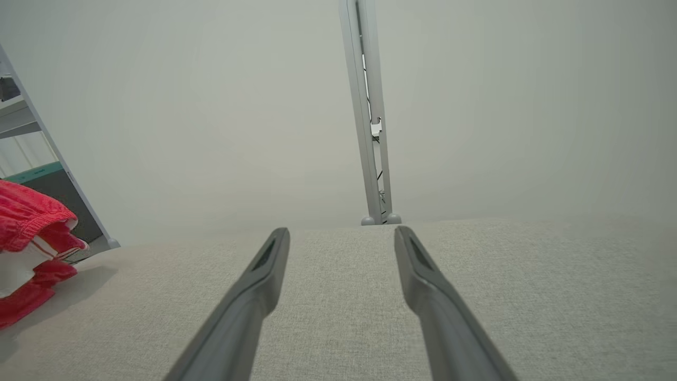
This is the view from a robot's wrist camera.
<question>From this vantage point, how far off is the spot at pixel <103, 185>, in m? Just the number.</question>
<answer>0.832</answer>
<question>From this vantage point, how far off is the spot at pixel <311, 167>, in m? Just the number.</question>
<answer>0.690</answer>
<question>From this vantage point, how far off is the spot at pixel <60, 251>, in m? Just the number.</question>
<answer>0.392</answer>
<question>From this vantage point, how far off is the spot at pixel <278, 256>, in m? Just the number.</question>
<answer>0.092</answer>
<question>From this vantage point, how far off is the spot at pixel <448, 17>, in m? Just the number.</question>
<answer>0.520</answer>
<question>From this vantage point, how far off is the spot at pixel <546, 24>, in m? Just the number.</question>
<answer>0.490</answer>
